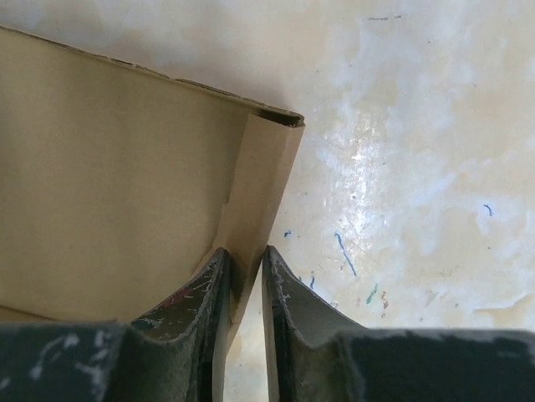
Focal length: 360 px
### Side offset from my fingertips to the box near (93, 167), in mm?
left 67 mm

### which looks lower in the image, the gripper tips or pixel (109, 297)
pixel (109, 297)

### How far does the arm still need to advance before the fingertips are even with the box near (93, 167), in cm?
approx. 3.2 cm

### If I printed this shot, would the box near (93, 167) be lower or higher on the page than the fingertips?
higher

